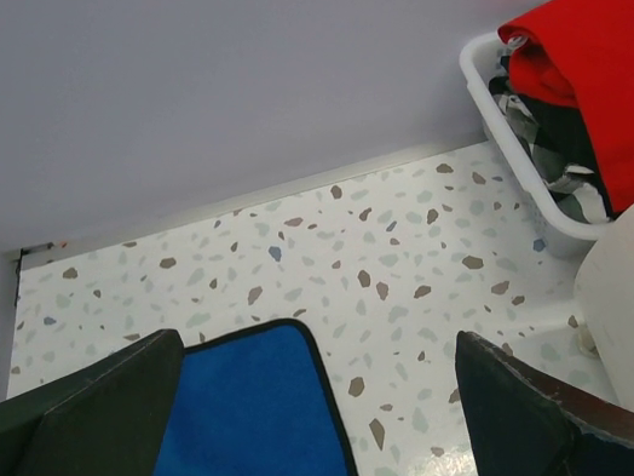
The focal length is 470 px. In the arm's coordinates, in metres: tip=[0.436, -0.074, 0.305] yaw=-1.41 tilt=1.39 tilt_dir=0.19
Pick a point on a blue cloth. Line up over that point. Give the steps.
Blue cloth: pixel (253, 471)
Going straight down, the gripper lands at: (375, 473)
Error right in the image ≈ -0.104 m
Error up in the image ≈ 0.002 m
Image right, in the arm's axes = (cos(yaw), sin(yaw)) = (cos(-1.41), sin(-1.41)) = (0.160, -0.987)
Image up, in the arm's axes = (-sin(yaw), cos(yaw)) = (0.987, 0.160)
Move = error right · image right + error up · image up = -0.104 · (0.160, -0.987) + 0.002 · (0.987, 0.160) = (-0.015, 0.103) m
Goal = tip + move = (0.436, -0.074) + (-0.015, 0.103) = (0.421, 0.029) m
Length of the move = √((-0.015)² + 0.103²) = 0.104 m
Lined up to begin with (within 0.02 m)? 0.104 ≥ 0.02, so no
